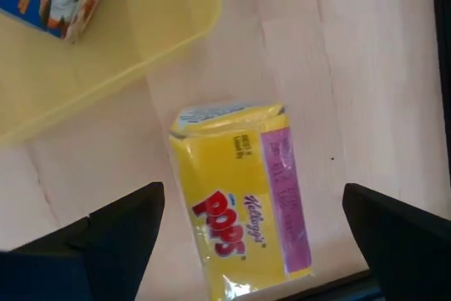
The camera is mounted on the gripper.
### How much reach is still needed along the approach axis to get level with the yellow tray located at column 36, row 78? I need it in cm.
around 9.8 centimetres

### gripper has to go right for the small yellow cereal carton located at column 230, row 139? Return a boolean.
false

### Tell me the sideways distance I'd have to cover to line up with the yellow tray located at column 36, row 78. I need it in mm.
left by 147 millimetres

